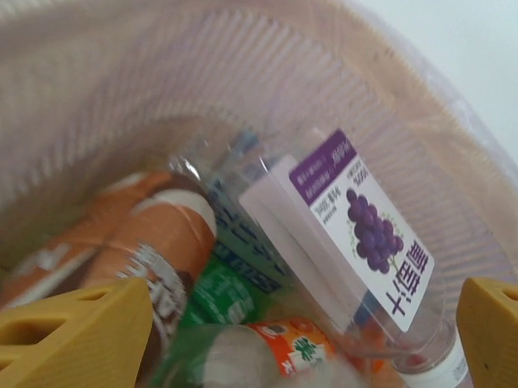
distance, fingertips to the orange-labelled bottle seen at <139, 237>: 8 cm
